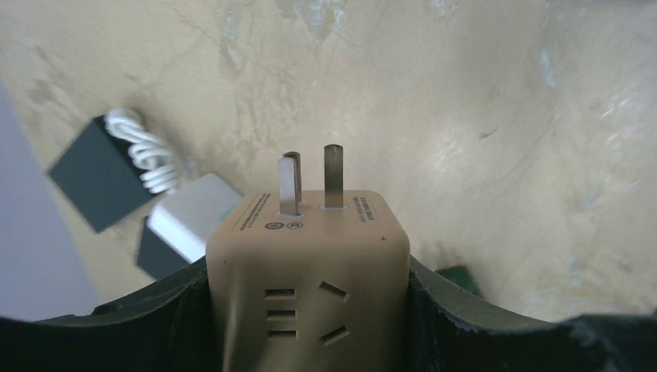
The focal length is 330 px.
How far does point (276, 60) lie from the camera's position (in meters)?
0.258

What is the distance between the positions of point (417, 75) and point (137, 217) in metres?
0.392

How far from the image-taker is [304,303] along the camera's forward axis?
88 mm

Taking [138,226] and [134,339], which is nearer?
[134,339]

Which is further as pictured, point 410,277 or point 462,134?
point 462,134

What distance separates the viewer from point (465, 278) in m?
0.277

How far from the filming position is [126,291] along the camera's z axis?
0.544 meters

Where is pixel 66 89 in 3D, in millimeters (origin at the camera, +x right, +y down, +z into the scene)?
(-300, -111, 369)

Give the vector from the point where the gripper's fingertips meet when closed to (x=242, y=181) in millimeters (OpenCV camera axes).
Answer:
(-83, -31, 184)

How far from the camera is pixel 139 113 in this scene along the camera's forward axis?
0.342 m

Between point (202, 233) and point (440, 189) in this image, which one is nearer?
point (440, 189)

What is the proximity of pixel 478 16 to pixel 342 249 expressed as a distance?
0.596 feet

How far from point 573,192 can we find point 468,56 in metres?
0.115

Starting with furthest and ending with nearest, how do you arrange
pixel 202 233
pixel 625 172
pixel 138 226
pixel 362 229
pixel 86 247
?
1. pixel 86 247
2. pixel 138 226
3. pixel 202 233
4. pixel 625 172
5. pixel 362 229

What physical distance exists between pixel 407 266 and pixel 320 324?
29 mm

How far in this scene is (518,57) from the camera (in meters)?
0.198

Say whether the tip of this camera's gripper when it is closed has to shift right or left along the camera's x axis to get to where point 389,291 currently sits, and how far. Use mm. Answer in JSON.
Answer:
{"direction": "right", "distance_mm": 23}

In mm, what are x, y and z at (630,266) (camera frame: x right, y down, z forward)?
(206, 54, 228)

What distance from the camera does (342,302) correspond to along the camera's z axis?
3.51 inches

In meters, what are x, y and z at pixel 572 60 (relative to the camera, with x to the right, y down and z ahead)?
(0.137, -0.074, 0.189)

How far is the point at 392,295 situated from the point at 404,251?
0.041ft

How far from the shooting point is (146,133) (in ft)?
1.001

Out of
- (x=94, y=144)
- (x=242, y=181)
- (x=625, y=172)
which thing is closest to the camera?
(x=625, y=172)

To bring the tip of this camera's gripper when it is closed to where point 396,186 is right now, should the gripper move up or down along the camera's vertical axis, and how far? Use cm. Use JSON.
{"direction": "up", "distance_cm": 2.6}

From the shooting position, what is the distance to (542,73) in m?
0.197

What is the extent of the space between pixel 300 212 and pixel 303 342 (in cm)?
3.7

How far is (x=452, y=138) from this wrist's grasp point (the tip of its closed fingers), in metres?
0.140
